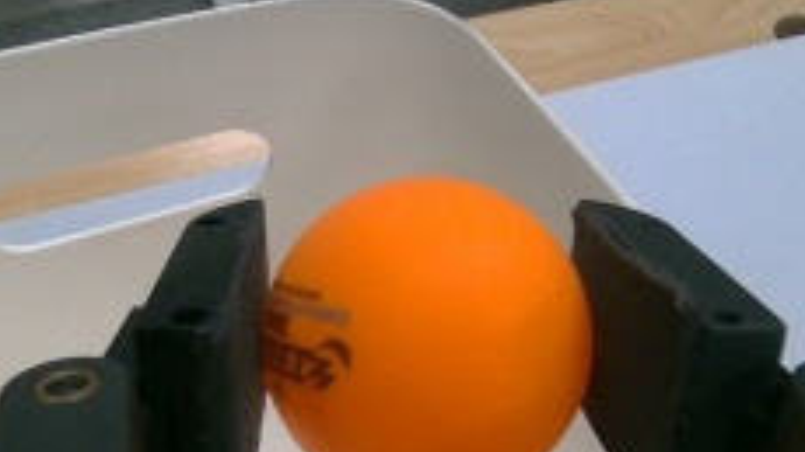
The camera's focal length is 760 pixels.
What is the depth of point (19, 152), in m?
0.195
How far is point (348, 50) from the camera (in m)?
0.207
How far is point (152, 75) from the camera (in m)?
0.195
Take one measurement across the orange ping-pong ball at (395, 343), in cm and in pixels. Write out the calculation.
Actual size ≈ 4.3 cm
Opposite edges: (267, 343), (589, 343)
Size in pixels = 589 - 267 = 322 px
